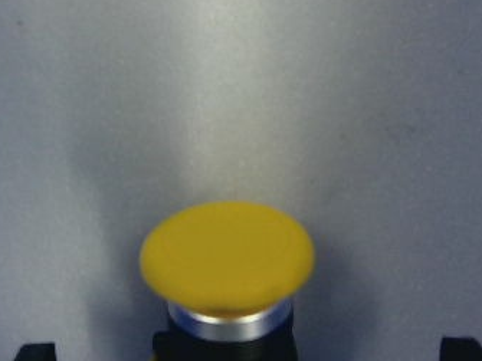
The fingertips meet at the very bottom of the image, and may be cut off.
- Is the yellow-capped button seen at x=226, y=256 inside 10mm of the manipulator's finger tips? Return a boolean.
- false
